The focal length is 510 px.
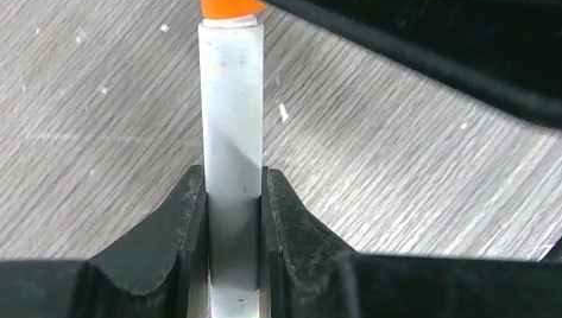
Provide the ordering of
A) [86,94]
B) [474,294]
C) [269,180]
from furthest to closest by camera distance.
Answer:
[86,94]
[269,180]
[474,294]

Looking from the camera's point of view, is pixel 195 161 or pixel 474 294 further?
pixel 195 161

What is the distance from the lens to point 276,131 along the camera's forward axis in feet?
0.665

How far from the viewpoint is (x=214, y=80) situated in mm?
99

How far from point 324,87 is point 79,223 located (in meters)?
0.111

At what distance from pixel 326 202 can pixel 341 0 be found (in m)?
0.145

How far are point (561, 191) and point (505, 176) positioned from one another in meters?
0.023

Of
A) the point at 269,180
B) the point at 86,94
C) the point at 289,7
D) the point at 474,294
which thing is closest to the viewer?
the point at 474,294

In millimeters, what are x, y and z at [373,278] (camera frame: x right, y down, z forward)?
(6, 8, 36)

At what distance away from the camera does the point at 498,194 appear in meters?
0.211

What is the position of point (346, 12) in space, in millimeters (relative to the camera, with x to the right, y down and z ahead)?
(8, -18, 64)

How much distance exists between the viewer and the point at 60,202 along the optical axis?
19.8cm

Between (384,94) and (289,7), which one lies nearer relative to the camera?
(289,7)

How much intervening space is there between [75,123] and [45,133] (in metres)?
0.012

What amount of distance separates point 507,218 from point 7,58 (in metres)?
0.208

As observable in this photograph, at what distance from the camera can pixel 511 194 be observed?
21.1 cm

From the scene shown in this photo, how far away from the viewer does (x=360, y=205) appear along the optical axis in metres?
0.207

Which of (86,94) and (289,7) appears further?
(86,94)

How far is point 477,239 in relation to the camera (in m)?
0.211

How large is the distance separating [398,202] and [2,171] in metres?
0.157

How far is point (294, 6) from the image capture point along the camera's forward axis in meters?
0.070

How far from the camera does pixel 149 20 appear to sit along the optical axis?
0.197 m

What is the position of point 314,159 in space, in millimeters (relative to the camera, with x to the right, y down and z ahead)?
(13, 0, 204)
